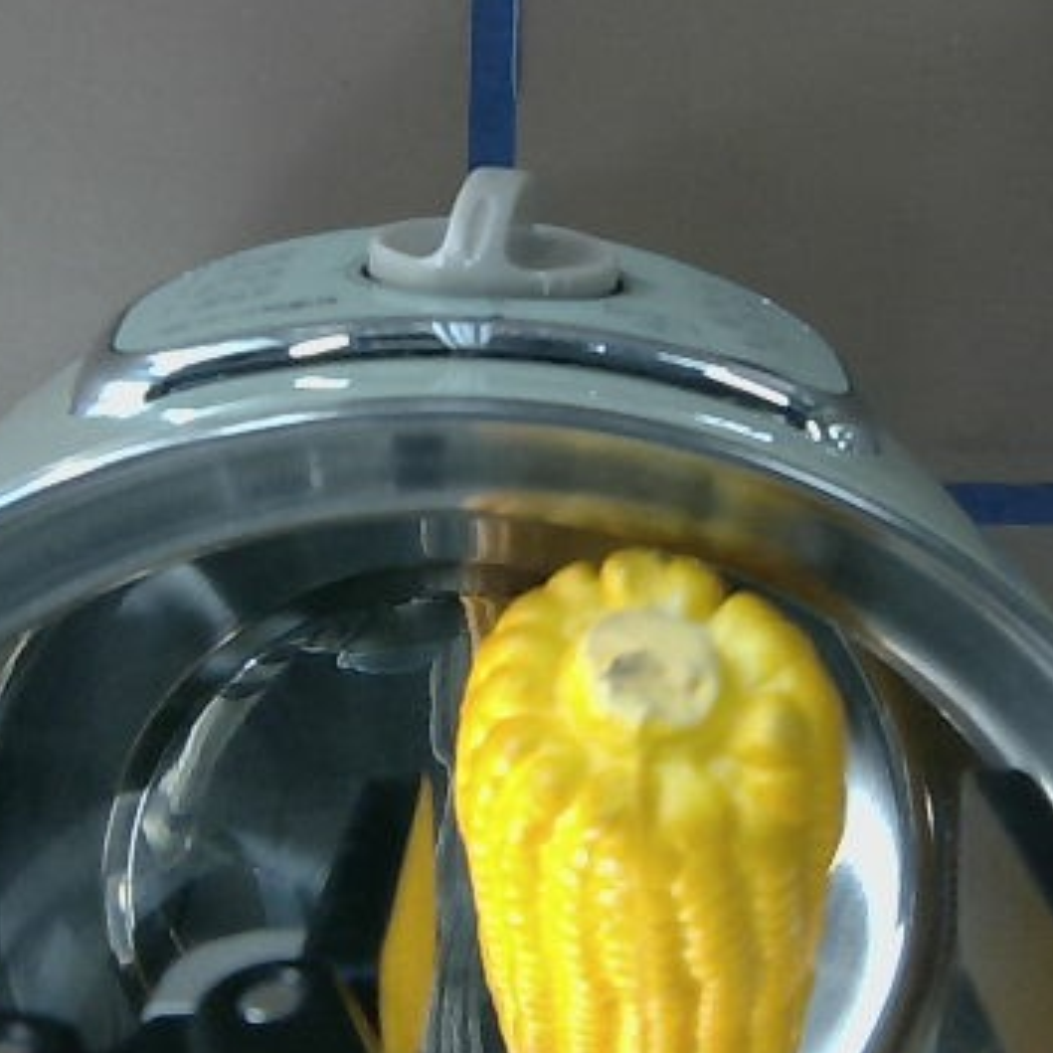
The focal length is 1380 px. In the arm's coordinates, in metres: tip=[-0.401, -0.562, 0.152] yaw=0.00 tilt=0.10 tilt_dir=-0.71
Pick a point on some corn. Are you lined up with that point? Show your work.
Corn: pixel (651, 738)
Going straight down, the gripper lands at: (688, 836)
Error right in the image ~ -0.004 m
Error up in the image ~ 0.010 m
Image right, in the arm's axes = (cos(yaw), sin(yaw)) = (cos(0.00), sin(0.00)) = (1.000, 0.000)
Image up, in the arm's axes = (-sin(yaw), cos(yaw)) = (0.000, 1.000)
Move = error right * image right + error up * image up = -0.004 * (1.000, 0.000) + 0.010 * (0.000, 1.000) = (-0.004, 0.010) m
Goal = tip + move = (-0.401, -0.562) + (-0.004, 0.010) = (-0.405, -0.552) m
Length of the move = sqrt((-0.004)**2 + 0.010**2) = 0.011 m
Lined up (within 0.02 m)? 0.011 < 0.02, so yes
